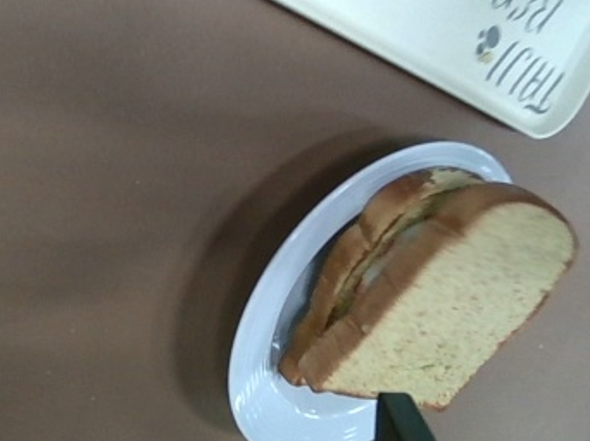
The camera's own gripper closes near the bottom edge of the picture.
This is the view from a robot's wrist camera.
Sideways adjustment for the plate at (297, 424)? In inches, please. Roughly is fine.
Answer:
Right: 2 in
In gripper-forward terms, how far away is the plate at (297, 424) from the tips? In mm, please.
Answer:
~233 mm
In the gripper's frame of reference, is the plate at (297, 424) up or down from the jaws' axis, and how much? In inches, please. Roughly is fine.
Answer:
Down: 4 in
